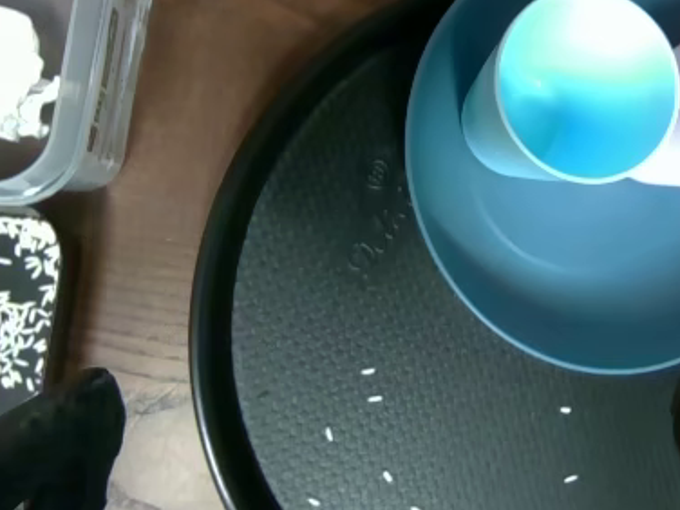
Operator: Down or up in the image: which way moves the gripper toward the round black tray seen at (x=498, y=433)?
Robot: down
Operator: Going sideways, which direction moves the gripper away from the light-blue cup: right or left?
Robot: left
Operator: Which way in the image, up or down, should the robot move the light-blue cup to put it at the round black tray seen at (x=498, y=433)?
Robot: down
Operator: Need to move the gripper away from the round black tray seen at (x=498, y=433) — which way sideways should it go?
Robot: left
Operator: Would the gripper fingertips overshoot the light-blue cup given a forward move of 0.08 meters?
Robot: No
